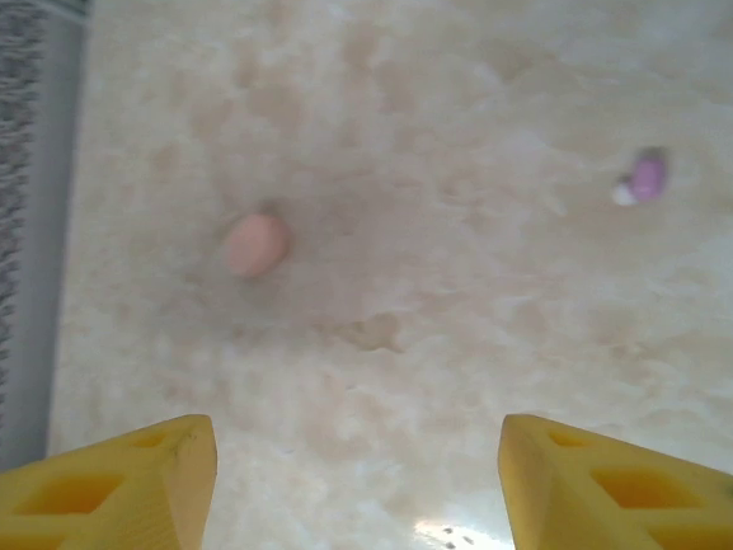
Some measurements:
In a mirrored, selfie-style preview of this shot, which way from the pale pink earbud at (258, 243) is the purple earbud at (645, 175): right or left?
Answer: Left.
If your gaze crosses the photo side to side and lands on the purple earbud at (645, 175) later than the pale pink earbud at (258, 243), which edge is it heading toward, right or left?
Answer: Right.
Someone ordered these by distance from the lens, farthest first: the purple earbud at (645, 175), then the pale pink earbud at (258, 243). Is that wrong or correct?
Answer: Wrong.
